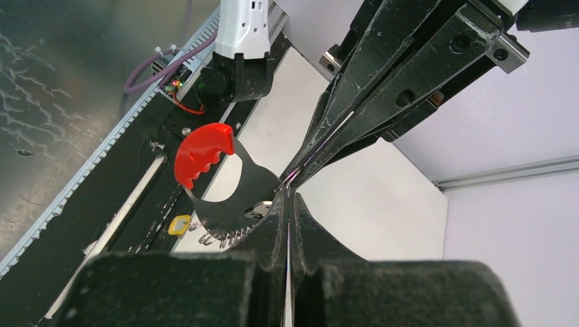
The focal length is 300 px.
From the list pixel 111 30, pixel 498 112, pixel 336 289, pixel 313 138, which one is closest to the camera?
pixel 336 289

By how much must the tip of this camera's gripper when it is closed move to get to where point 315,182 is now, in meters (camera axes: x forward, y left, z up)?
(0.481, -0.051, -0.023)

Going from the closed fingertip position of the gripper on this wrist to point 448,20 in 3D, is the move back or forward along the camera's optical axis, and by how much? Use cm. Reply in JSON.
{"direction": "back", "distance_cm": 2.6}

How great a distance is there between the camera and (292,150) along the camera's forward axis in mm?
614

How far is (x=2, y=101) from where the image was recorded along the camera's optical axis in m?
0.352

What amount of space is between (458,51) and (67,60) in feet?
1.574

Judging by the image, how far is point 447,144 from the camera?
846 millimetres

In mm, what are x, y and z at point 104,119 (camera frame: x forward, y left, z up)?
(413, 266, 62)

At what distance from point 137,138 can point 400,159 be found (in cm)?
68.1

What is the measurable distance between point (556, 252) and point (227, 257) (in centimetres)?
90.6

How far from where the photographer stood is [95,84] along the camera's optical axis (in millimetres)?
415

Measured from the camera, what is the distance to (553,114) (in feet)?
2.158

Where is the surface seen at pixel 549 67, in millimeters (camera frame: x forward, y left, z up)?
(581, -515, 192)

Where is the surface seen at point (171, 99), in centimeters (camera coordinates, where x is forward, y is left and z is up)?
(47.6, 19.6, 10.5)

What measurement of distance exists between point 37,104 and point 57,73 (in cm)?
5.2

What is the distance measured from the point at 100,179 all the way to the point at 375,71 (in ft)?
1.297

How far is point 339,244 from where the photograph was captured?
84mm

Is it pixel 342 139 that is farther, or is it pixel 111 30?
pixel 111 30

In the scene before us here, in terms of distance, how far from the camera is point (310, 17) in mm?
676

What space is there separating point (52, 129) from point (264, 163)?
1.056 feet

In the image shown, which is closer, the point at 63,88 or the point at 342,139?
the point at 342,139

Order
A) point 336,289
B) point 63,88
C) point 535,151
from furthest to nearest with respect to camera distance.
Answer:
point 535,151
point 63,88
point 336,289

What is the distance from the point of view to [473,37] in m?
0.121

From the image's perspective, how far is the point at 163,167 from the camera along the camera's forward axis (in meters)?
0.448

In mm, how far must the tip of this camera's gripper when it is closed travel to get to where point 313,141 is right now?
35

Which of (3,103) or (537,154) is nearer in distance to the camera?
(3,103)

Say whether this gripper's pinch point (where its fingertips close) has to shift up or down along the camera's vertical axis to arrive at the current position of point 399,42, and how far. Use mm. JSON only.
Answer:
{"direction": "up", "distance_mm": 74}
